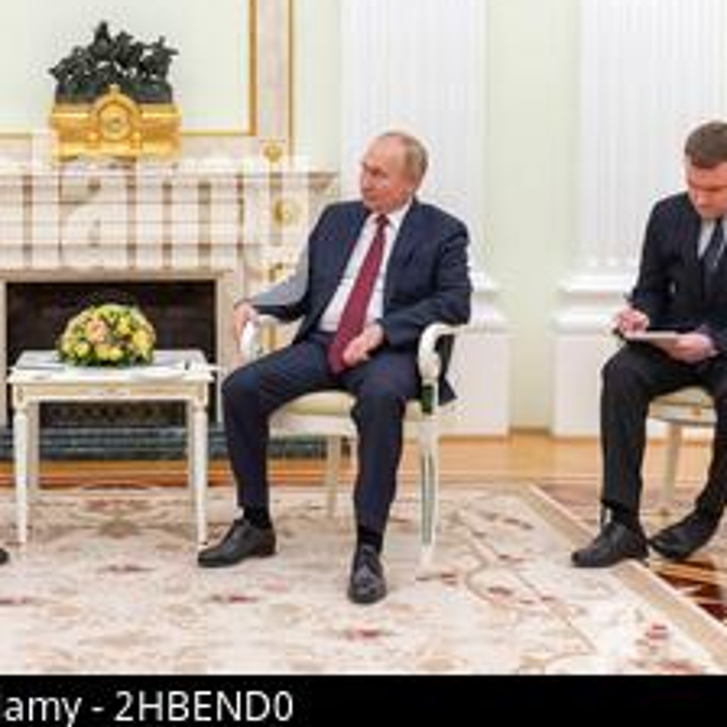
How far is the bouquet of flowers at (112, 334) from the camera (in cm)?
523.8
